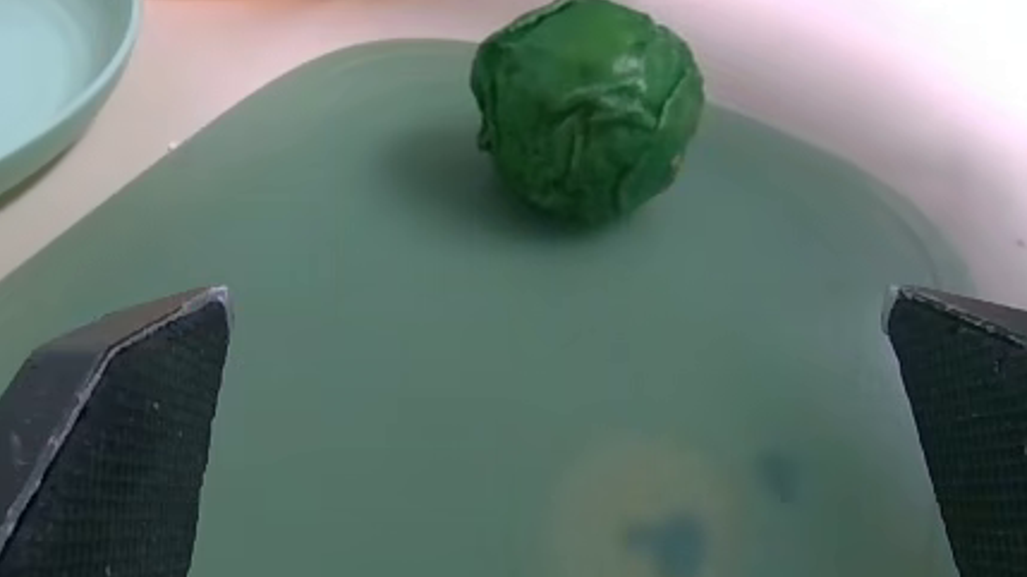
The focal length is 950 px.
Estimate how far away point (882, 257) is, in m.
0.26
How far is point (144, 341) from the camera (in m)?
0.08
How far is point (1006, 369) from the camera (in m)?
0.08
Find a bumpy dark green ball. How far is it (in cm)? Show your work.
Pixel: (587, 89)
Opposite edges: (492, 156), (691, 56)
Apparent size = √((691 - 492)² + (156 - 56)²) = 223 px
Real size ≈ 5.5 cm
Distance = focal length · real size / apparent size = 950 · 5.5 / 223 = 23.4 cm
